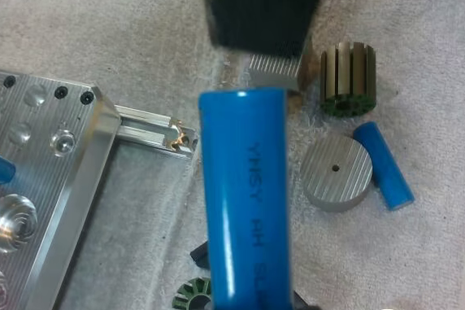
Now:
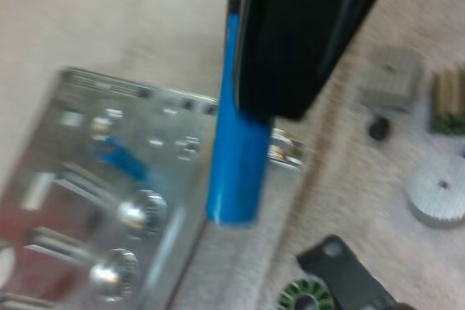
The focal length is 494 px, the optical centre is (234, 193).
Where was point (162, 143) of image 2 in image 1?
[29, 138]
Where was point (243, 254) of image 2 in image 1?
[135, 255]
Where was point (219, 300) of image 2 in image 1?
[110, 308]
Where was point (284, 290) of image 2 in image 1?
[179, 291]
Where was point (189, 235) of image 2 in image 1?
[69, 240]
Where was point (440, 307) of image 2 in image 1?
[338, 294]
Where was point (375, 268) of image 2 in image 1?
hidden
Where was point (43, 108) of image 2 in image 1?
out of view
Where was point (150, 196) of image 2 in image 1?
[19, 200]
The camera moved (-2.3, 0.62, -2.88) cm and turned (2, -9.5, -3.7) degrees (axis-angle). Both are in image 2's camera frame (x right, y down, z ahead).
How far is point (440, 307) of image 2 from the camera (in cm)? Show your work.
In image 1: (338, 294)
Lens distortion: small
Corrected for the turn = (338, 294) rotated by (-2, 9.5, 3.7) degrees = (421, 327)
Disparity in y = 327 - 307 = 20 px
Pixels from centre = 327 - 193 = 134 px
Depth = (focal length * move down - pixels from centre * move ahead) / disparity = (494 * 0.62 - 134 * (-2.88)) / 20 = (306.28 - (-385.92)) / 20 = 692.2 / 20 = 34.6 cm
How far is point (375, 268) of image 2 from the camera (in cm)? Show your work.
In image 1: hidden, so can't triangulate
Estimated depth: about 36.5 cm
